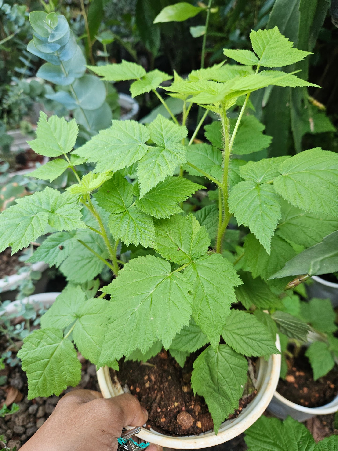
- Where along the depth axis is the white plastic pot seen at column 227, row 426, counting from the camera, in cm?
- 33.1 cm.
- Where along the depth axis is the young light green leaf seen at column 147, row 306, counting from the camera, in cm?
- 26.8 cm.
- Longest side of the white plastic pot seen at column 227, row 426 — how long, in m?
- 0.180 m.
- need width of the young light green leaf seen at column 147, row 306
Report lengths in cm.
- 7.2 cm.
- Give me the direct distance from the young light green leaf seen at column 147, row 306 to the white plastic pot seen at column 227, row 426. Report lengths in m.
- 0.176 m.
